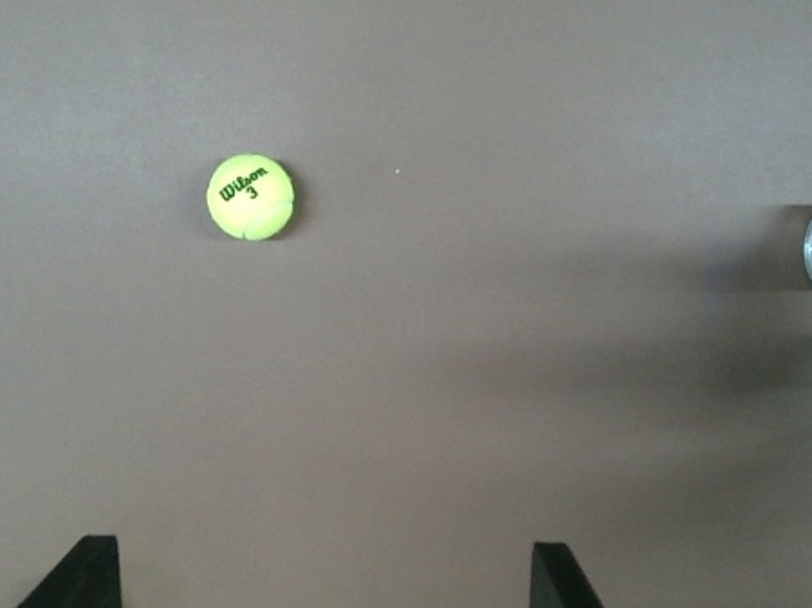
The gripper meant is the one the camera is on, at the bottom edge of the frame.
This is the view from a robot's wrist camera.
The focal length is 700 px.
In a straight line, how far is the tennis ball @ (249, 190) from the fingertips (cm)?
41.7 centimetres
